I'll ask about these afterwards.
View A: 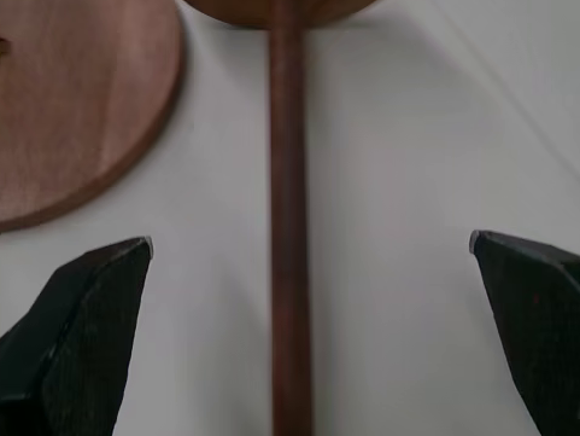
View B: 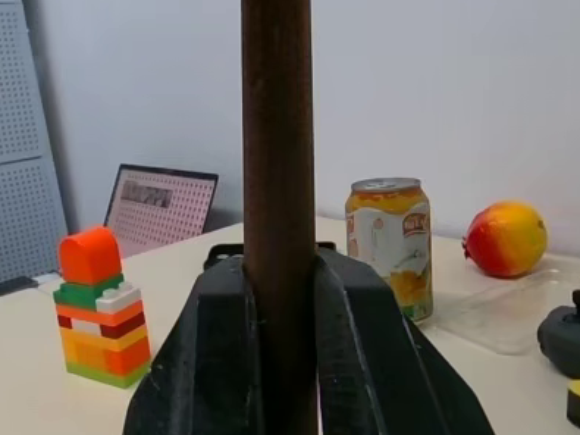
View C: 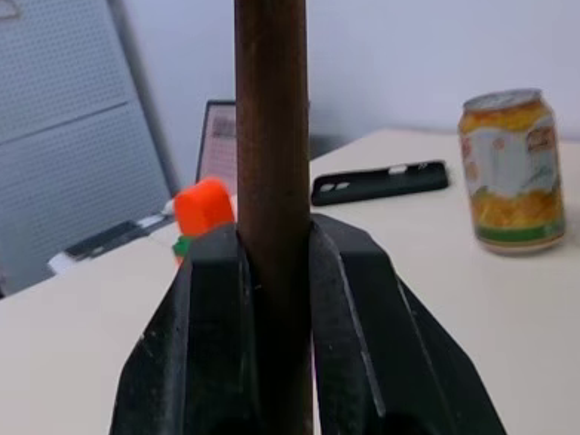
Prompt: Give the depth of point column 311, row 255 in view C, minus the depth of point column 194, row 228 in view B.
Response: -83.5cm

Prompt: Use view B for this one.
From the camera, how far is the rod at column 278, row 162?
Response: 9.2cm

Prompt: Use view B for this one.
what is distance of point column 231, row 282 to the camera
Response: 8.3cm

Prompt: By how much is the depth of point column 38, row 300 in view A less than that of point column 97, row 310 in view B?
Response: 32.8cm

